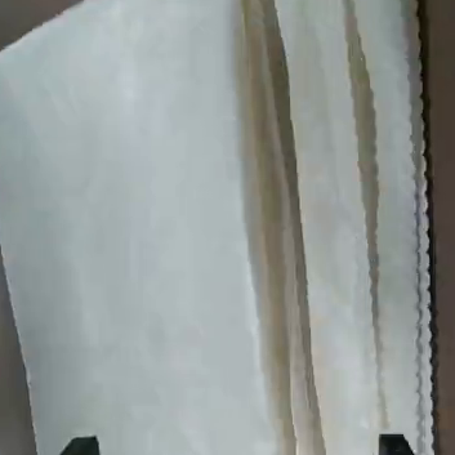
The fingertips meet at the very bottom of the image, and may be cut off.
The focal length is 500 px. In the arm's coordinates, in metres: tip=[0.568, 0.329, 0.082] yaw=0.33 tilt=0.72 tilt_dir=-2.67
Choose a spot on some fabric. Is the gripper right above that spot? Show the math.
Fabric: pixel (199, 141)
Where the gripper would land: (361, 371)
Gap right in the picture: about -0.098 m
Gap up in the picture: about 0.096 m
Picture right, in the arm's axes = (cos(yaw), sin(yaw)) = (cos(0.33), sin(0.33)) = (0.946, 0.324)
Picture up, in the arm's axes = (-sin(yaw), cos(yaw)) = (-0.324, 0.946)
Move = gap right * picture right + gap up * picture up = -0.098 * (0.946, 0.324) + 0.096 * (-0.324, 0.946) = (-0.124, 0.059) m
Goal = tip + move = (0.568, 0.329) + (-0.124, 0.059) = (0.444, 0.388) m
Distance to move = sqrt((-0.124)^2 + 0.059^2) = 0.137 m
Lined up (within 0.02 m)? 0.137 >= 0.02, so no
